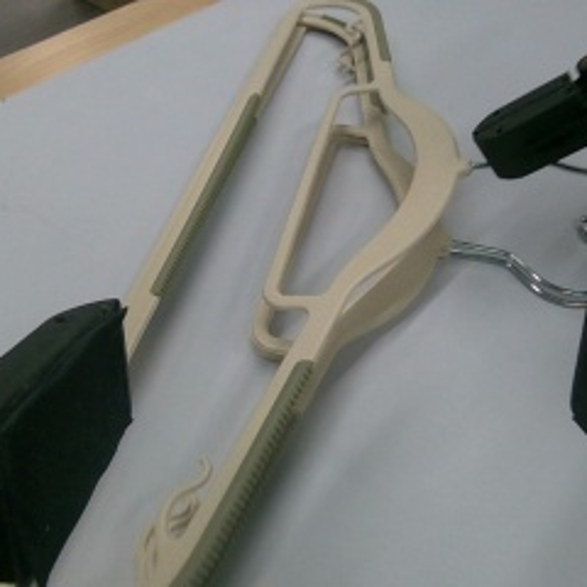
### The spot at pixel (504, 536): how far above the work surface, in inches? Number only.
0.0

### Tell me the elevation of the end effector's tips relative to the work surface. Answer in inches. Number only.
3.8

